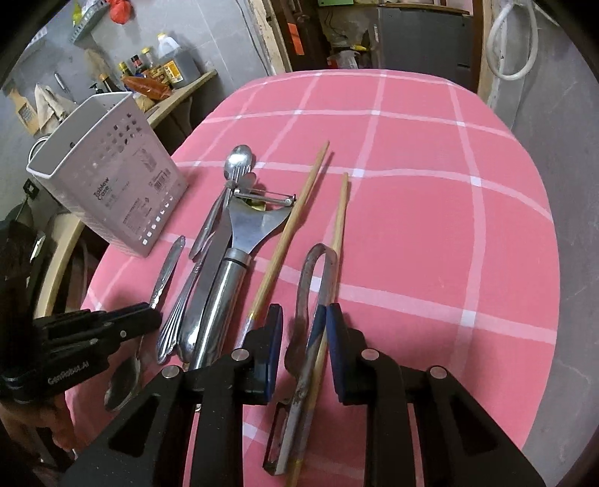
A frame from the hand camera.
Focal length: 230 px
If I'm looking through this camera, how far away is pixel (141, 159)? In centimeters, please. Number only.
16.8
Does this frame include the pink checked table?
Yes.
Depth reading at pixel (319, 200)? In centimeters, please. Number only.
17.7
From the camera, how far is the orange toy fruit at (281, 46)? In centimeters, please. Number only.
Not in view.
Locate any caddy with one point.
(112, 195)
